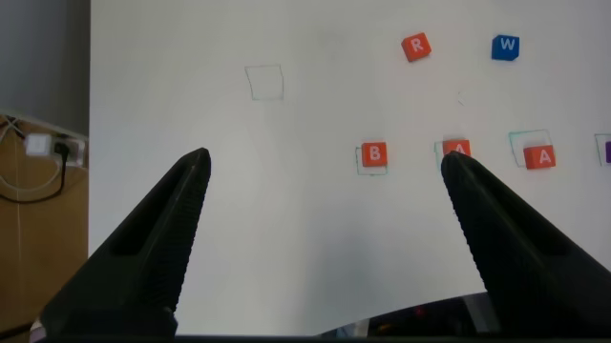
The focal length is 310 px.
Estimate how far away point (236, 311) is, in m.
0.389
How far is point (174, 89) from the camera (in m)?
0.421
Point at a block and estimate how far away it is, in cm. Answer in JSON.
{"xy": [416, 48], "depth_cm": 41.7}
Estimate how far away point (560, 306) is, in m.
0.065
